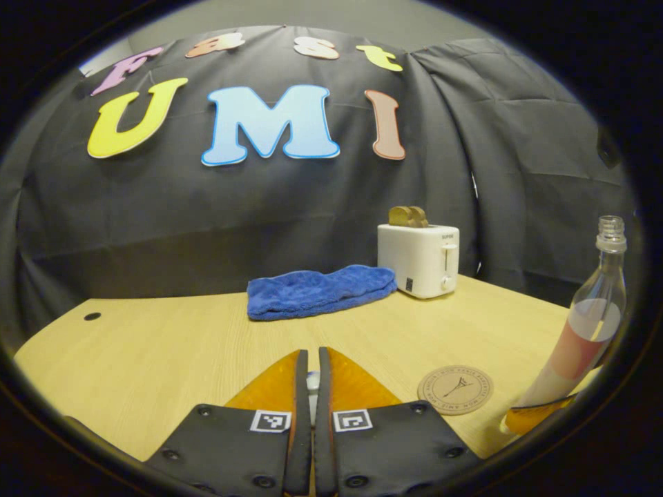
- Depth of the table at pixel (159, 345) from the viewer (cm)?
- 24.2 cm
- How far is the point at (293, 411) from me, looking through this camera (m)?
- 0.065 m
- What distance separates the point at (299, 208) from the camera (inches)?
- 21.7 in
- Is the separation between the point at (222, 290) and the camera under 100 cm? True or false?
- true
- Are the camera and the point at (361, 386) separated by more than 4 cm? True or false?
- true
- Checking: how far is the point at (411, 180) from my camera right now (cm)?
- 68.4 cm
